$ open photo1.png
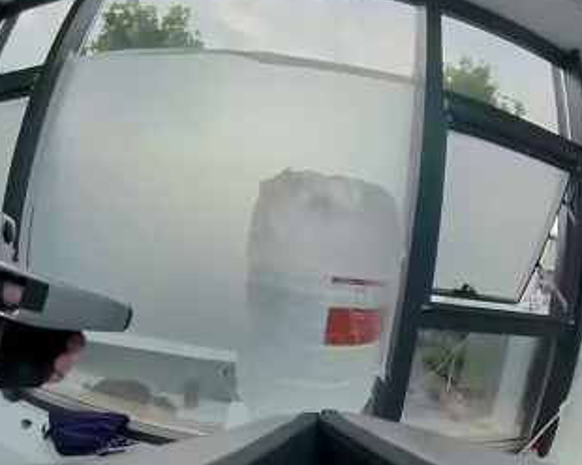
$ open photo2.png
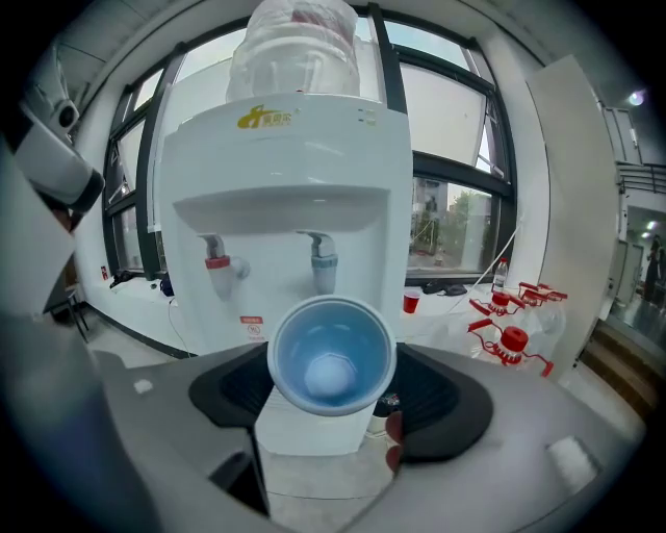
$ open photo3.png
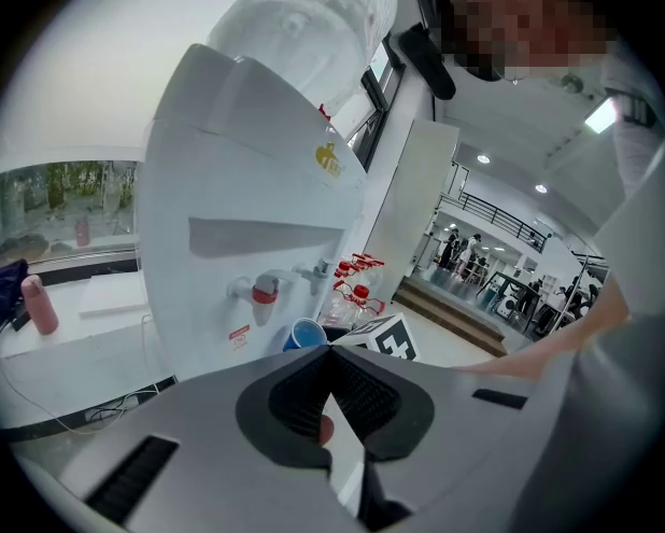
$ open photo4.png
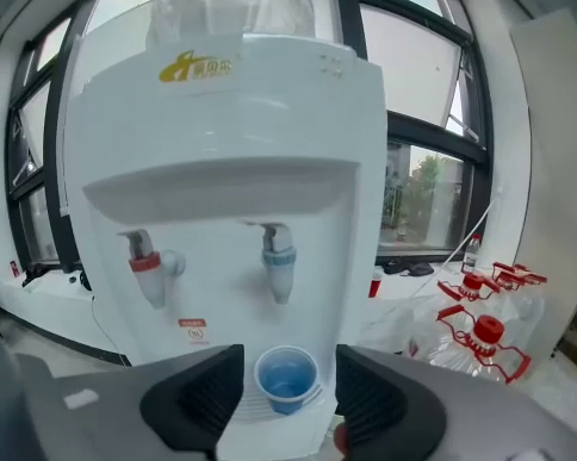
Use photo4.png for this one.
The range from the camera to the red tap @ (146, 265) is 11 cm.
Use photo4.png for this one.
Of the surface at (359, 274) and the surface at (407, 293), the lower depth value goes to the surface at (359, 274).
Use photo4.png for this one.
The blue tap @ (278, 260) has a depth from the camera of 12 cm.
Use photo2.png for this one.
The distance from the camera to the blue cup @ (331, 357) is 9 cm.
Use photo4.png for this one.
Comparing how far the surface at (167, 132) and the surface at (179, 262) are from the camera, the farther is the surface at (179, 262).
